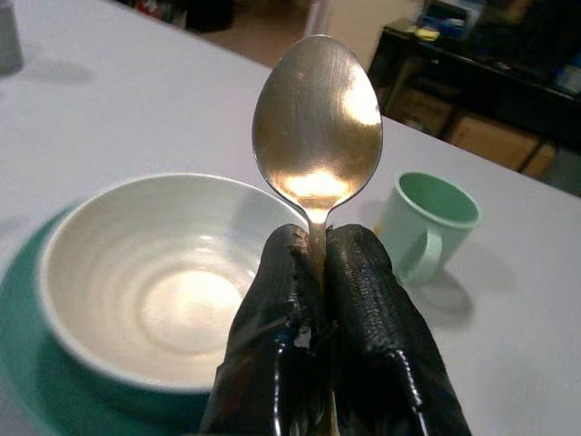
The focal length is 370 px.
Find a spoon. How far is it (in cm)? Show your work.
Location: (318, 131)
Opposite edges: (252, 134), (366, 183)
Apparent span = √((366 − 252)² + (183 − 134)²) = 124 px
Real span ≈ 3.8 cm
Distance = focal length × real span ÷ apparent span = 370 × 3.8 ÷ 124 = 11.3 cm
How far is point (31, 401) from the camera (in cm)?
16.8
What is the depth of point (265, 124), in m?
0.115
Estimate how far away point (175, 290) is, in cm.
23.6
